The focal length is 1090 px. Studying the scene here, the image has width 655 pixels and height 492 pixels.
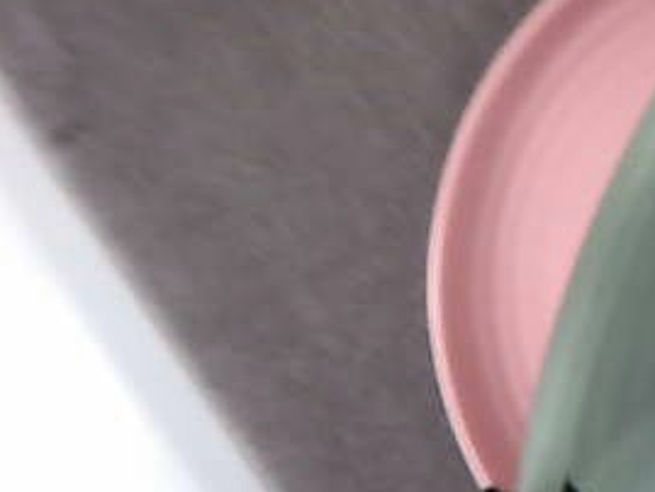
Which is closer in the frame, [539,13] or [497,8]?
[539,13]

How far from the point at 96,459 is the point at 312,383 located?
0.06 meters

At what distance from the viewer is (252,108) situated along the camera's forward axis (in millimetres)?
307

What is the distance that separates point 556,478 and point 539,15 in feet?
0.61

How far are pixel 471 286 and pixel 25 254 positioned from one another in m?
0.12

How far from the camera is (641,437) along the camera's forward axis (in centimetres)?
12.4

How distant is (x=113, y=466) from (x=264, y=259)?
67mm

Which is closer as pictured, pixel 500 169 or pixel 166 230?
pixel 500 169

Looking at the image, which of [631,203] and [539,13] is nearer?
[631,203]

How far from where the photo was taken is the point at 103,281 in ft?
1.01

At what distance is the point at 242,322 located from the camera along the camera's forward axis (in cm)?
30.2

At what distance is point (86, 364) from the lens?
0.31 m

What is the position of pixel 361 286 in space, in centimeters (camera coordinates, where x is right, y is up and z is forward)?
(0.9, -1.1, 29.8)

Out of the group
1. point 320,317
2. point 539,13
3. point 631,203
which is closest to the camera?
point 631,203

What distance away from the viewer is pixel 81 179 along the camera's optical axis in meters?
0.31

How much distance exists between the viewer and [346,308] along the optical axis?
29.8cm

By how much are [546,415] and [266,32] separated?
0.718 feet

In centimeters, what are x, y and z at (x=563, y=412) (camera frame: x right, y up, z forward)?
(2.3, -1.6, 10.6)

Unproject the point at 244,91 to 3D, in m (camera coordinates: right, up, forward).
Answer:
(-0.022, 0.042, 0.308)

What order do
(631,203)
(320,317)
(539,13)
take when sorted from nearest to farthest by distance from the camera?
(631,203), (539,13), (320,317)

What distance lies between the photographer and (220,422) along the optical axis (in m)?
0.30

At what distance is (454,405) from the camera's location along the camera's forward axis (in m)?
0.27

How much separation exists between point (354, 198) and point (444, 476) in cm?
7.9
